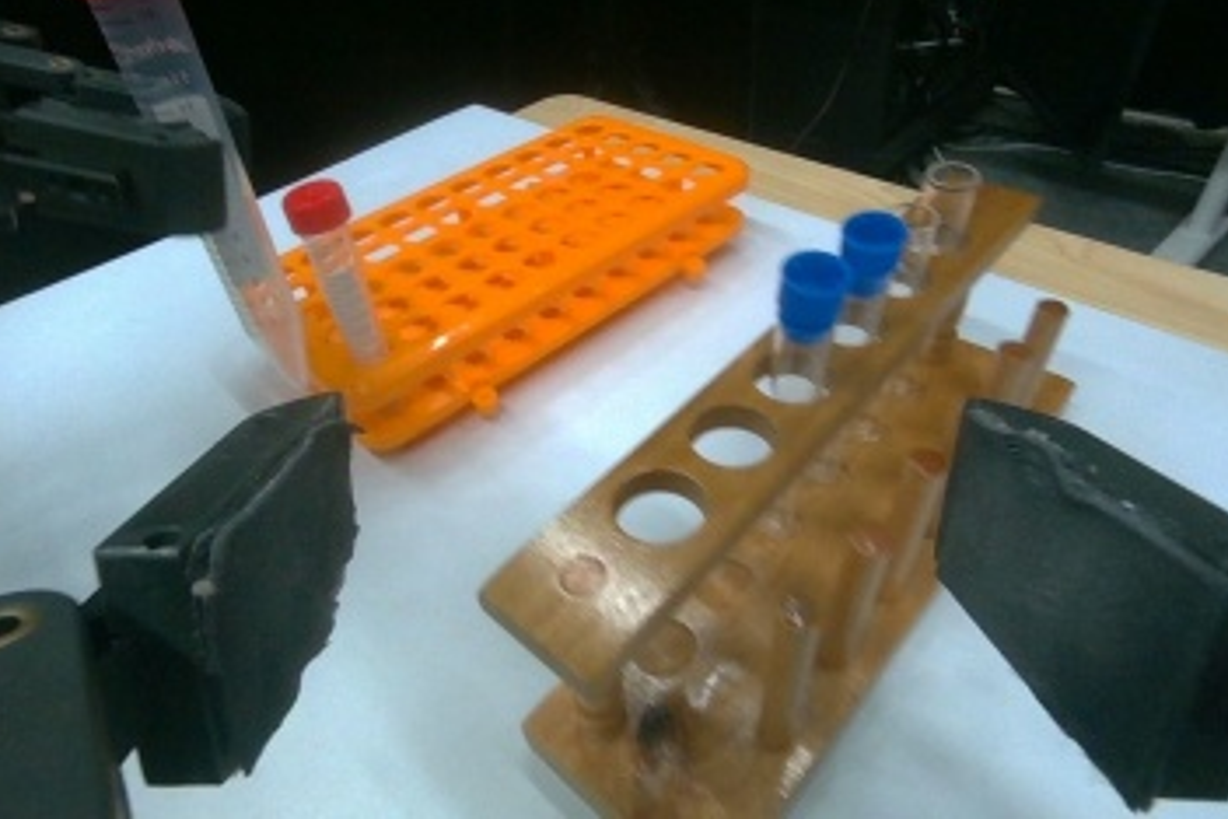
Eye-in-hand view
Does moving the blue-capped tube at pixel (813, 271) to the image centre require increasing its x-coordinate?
No
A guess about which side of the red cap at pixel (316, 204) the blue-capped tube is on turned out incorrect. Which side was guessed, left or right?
Left
